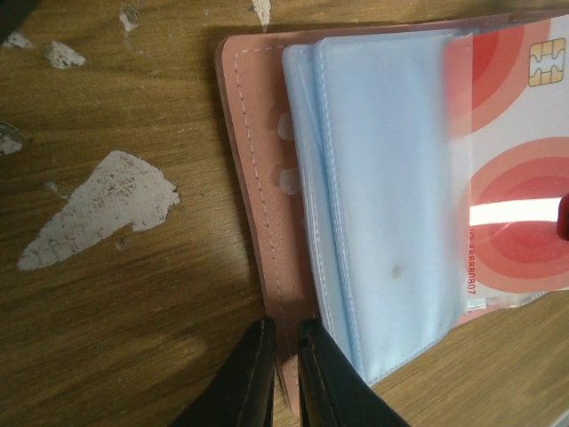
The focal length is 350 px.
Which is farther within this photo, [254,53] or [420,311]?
[420,311]

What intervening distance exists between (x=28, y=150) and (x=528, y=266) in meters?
0.14

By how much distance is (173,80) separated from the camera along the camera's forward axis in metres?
0.08

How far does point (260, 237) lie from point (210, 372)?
3.9 cm

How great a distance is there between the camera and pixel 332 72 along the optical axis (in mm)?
77

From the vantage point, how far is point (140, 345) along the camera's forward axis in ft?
0.27

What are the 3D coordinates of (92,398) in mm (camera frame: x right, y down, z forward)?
(-44, 42, 81)

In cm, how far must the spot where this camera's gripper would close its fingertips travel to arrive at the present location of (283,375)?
1.3

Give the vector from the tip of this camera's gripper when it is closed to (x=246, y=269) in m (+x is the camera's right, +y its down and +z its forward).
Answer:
(-0.010, -0.021, -0.003)

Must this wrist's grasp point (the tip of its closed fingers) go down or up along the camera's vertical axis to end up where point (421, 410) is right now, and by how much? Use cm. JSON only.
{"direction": "down", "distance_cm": 4.0}

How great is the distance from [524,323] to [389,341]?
0.313 feet

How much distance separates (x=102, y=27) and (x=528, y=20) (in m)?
0.14

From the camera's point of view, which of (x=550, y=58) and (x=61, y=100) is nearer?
(x=61, y=100)

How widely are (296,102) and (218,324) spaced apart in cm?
5.8

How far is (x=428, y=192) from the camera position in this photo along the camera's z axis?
0.10 m

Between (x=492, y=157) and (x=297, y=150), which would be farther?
(x=492, y=157)

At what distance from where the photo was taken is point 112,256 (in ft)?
0.25

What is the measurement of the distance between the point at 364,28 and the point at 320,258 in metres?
0.06

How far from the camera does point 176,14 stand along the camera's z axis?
0.07 metres

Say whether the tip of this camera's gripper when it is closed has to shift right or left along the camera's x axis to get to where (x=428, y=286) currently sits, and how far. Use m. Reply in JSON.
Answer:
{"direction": "right", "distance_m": 0.043}

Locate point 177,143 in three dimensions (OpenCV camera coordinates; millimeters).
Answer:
(-24, -17, 79)

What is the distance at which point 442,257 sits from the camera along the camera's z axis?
0.348ft

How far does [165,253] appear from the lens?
82 mm

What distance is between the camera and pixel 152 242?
0.08m

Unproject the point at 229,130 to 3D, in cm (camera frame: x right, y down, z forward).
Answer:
(-1.3, -2.0, 8.2)
